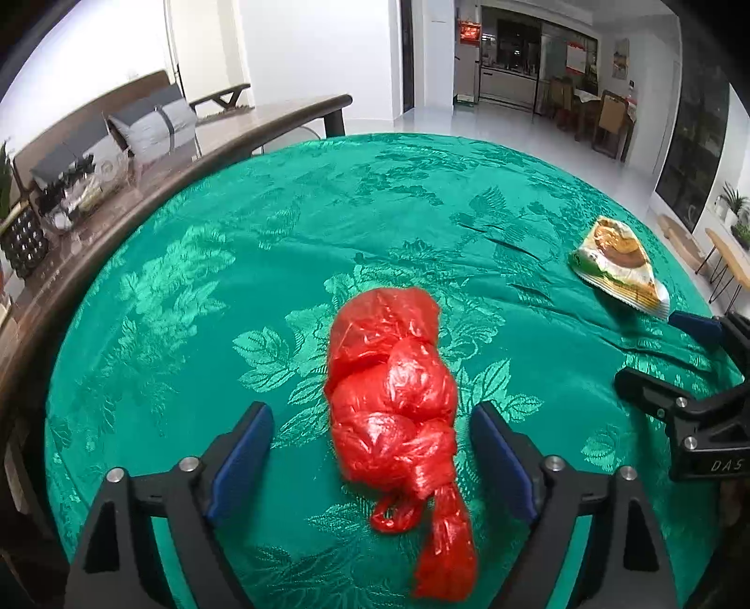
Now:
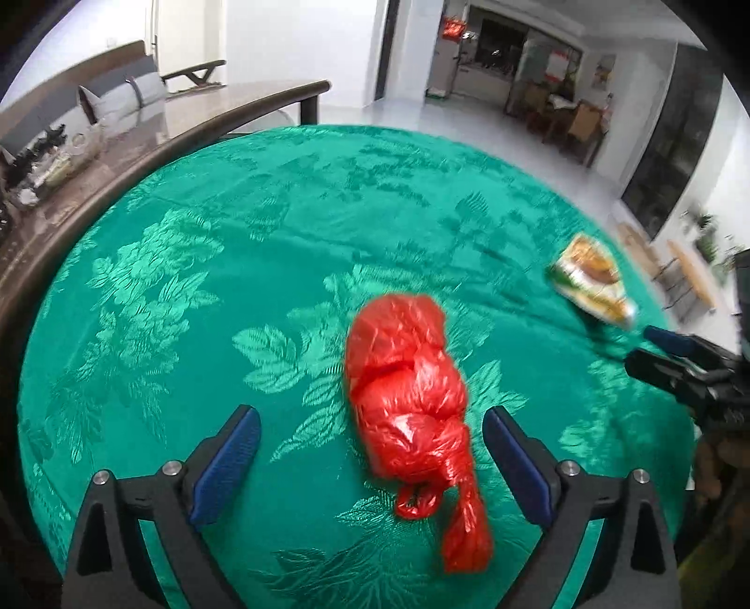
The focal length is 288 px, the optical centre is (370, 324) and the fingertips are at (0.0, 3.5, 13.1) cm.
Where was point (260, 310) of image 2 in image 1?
[261, 314]
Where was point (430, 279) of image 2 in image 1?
[434, 275]
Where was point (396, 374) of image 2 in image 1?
[370, 370]
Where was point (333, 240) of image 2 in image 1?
[339, 244]
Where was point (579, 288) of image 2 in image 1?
[605, 274]
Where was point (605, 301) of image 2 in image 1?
[634, 287]
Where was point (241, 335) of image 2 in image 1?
[241, 337]
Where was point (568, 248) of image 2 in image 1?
[591, 232]
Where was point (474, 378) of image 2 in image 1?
[478, 379]
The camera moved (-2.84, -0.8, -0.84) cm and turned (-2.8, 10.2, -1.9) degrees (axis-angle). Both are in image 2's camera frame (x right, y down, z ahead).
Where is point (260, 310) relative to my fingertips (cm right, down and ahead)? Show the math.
Same point in image 1: (261, 314)
Lens distortion: small
Without the rotation = (261, 314) rotated by (2.8, -10.2, 1.9) degrees = (198, 293)
Parallax in x = 198 - 260 = -62 px
Pixels from centre = 198 - 370 = -172 px
Depth = (focal length × move right - pixels from centre × move ahead) / parallax = (288 × (-2.84) - (-172) × (-0.84)) / (-62) = (-817.92 - 144.48) / (-62) = -962.4 / (-62) = 15.5 cm
Right of the camera ≈ -6.2 cm
Down from the camera ≈ -0.8 cm
From the fingertips = (right, down, depth) - fingertips = (-6.2, -0.8, 15.5) - (0.0, 3.5, 13.1) = (-6.2, -4.3, 2.4) cm
Between the fingers? no
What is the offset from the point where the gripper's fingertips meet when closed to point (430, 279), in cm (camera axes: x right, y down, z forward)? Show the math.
Same point in image 1: (434, 275)
Lens distortion: small
Without the rotation = (434, 275) rotated by (2.8, -10.2, 1.9) degrees = (384, 263)
Parallax in x = 384 - 430 = -46 px
Pixels from centre = 384 - 370 = 14 px
Depth = (focal length × move right - pixels from centre × move ahead) / parallax = (288 × (-2.84) - 14 × (-0.84)) / (-46) = (-817.92 - (-11.76)) / (-46) = -806.16 / (-46) = 17.5 cm
Right of the camera = (x - centre x) × depth / focal length = (430 - 370) × 17.5 / 288 = 3.6 cm
Down from the camera = (y - centre y) × depth / focal length = (279 - 324) × 17.5 / 288 = -2.7 cm
From the fingertips = (right, down, depth) - fingertips = (3.6, -2.7, 17.5) - (0.0, 3.5, 13.1) = (3.6, -6.2, 4.4) cm
Between the fingers? no
